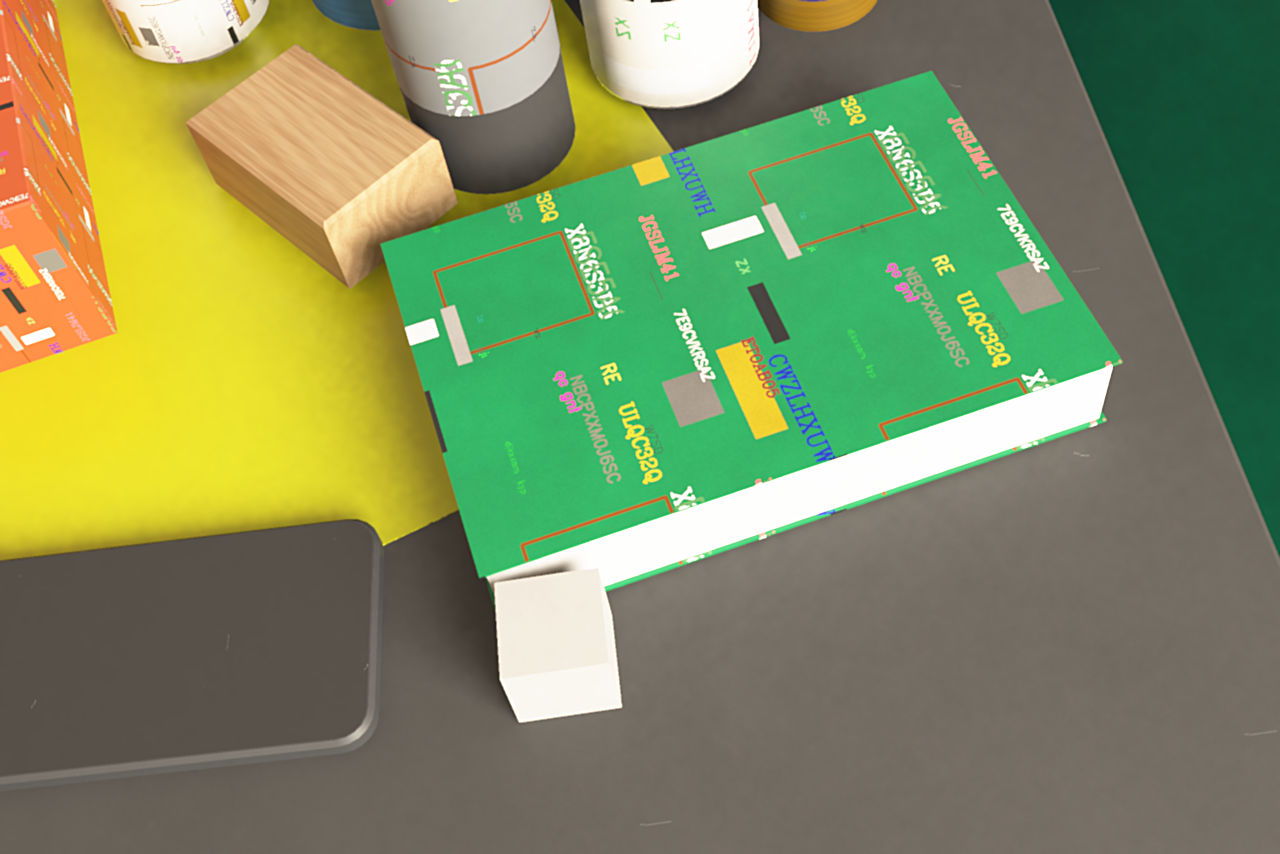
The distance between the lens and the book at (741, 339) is 0.457 m.
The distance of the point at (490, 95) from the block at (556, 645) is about 0.204 m.
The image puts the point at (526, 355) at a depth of 0.462 m.
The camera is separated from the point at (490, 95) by 0.508 m.
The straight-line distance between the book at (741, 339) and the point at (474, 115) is 0.134 m.
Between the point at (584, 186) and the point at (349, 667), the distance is 0.179 m.
